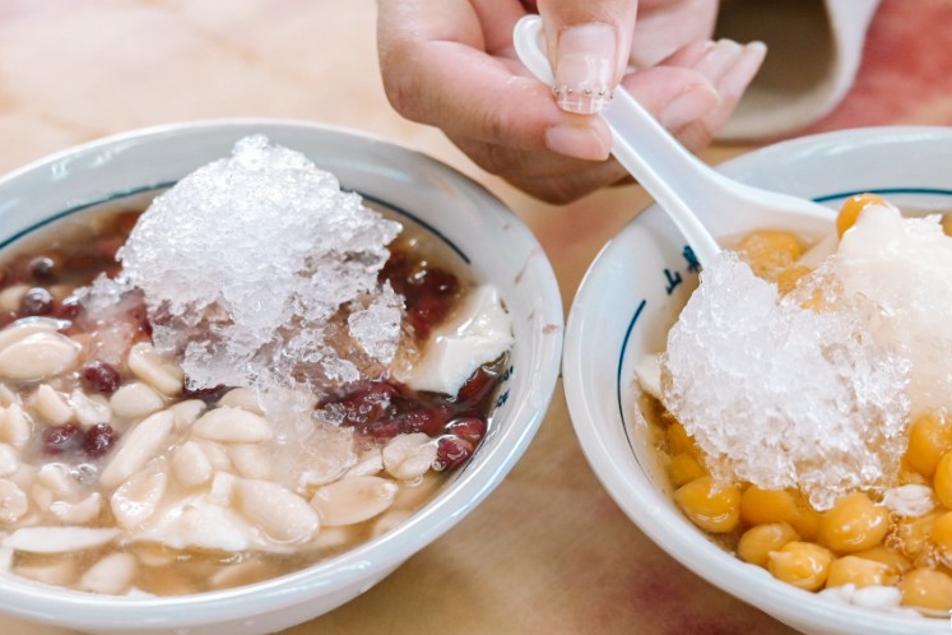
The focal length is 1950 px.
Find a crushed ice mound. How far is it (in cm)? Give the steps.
Location: (265, 273)
Edge pixels: (138, 223), (400, 328)
Size in pixels = √((400 − 138)² + (328 − 223)²) = 282 px
Actual size ≈ 6.1 cm
Depth = focal length × actual size / size in pixels = 1950 × 6.1 / 282 = 42.2 cm
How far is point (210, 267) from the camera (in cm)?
41.8
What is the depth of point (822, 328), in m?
0.399
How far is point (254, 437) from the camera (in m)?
0.404
